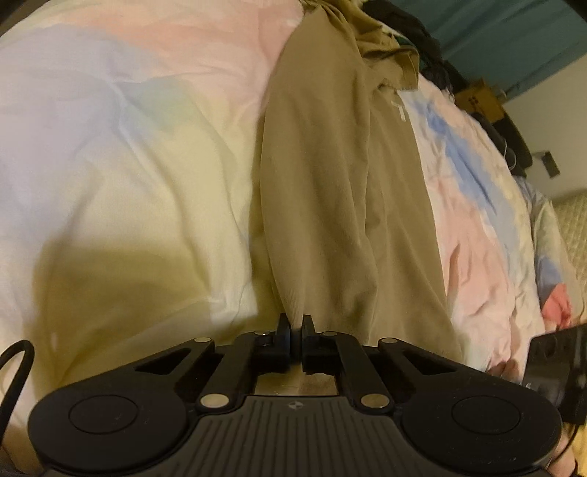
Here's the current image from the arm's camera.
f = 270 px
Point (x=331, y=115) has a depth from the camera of 20.7cm.
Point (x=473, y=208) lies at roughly 42.5cm from the camera.
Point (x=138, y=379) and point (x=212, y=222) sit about 11.6cm from each other.
